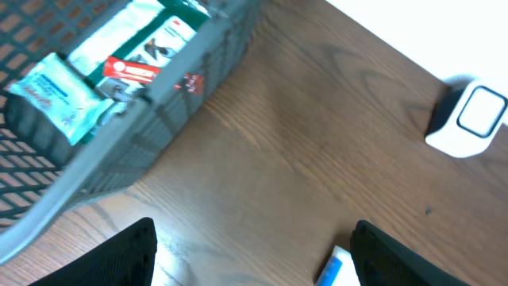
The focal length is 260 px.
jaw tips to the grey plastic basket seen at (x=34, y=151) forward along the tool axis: 26.2 centimeters
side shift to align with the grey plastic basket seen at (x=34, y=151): 32.7 centimeters left
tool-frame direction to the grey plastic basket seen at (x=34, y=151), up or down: down
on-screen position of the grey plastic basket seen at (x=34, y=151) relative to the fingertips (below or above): above
